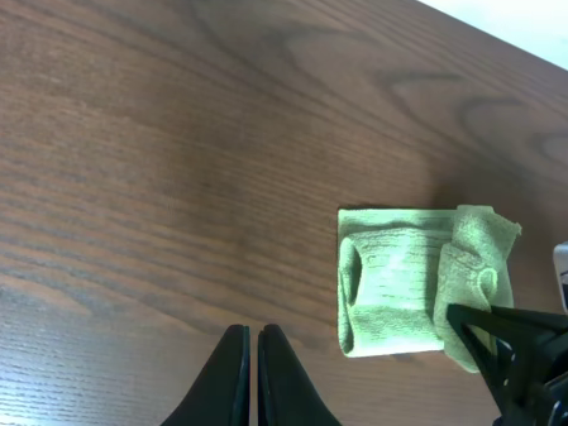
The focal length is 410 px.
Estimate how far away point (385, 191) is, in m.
0.38
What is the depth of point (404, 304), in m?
0.36
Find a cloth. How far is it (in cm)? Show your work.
Position in the image: (420, 255)
Edge pixels: (338, 280), (510, 290)
Span in the image = √((510 − 338)² + (290 − 280)²) = 172 px
Real span ≈ 14.3 cm
Distance from the camera = focal length × real span / span in the image = 410 × 14.3 / 172 = 34.1 cm
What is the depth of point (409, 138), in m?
0.39
